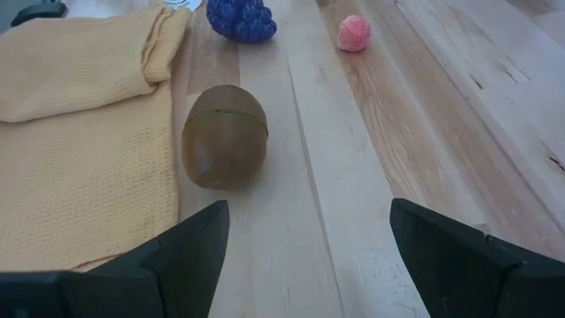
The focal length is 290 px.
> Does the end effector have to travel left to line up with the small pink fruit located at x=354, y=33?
nope
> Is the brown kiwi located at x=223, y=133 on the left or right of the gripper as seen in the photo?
left
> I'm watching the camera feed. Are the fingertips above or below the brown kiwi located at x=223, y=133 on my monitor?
below
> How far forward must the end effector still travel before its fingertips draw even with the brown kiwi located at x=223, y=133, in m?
0.05 metres
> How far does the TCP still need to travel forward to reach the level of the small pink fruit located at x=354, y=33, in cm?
16 centimetres
